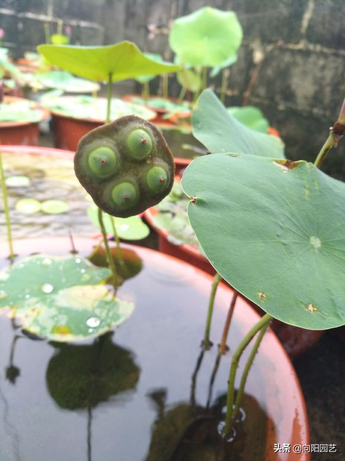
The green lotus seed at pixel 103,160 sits 26 centimeters from the camera.
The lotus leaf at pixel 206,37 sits 82 centimeters from the camera.
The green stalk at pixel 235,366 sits 28 centimeters from the camera.
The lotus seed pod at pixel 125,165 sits 27 centimeters from the camera.
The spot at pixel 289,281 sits 24 centimeters from the camera.
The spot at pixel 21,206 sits 60 centimeters from the camera.
